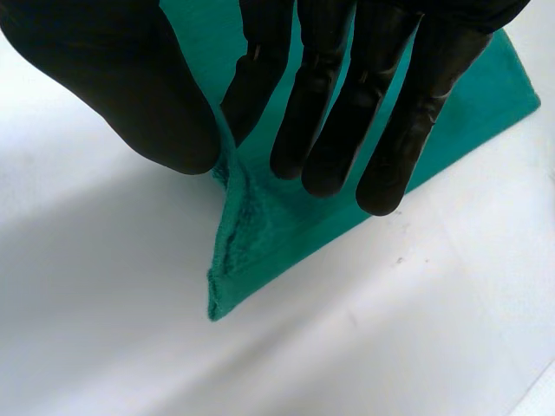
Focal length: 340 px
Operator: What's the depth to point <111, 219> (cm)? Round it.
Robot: 18 cm.
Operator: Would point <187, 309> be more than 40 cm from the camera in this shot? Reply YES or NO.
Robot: NO.
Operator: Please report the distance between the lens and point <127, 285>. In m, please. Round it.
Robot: 0.18 m.
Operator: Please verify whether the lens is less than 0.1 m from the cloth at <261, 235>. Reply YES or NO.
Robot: NO.
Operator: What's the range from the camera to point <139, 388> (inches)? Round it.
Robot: 7 in.
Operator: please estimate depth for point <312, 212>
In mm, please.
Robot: 220 mm.
